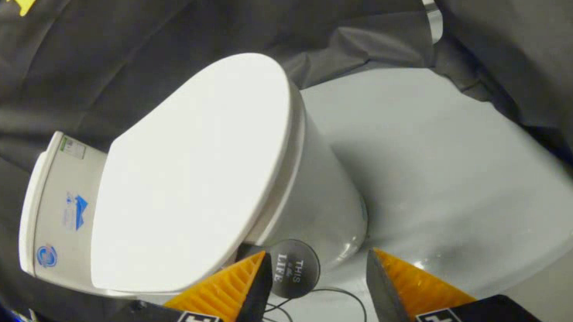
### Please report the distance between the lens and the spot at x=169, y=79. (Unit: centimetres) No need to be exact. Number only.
90

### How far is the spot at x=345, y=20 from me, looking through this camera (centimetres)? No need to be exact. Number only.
73

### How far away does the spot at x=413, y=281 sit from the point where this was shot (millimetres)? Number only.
98

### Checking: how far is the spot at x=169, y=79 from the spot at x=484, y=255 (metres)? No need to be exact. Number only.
1.20

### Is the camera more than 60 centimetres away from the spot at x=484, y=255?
No

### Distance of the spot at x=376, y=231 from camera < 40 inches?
Yes

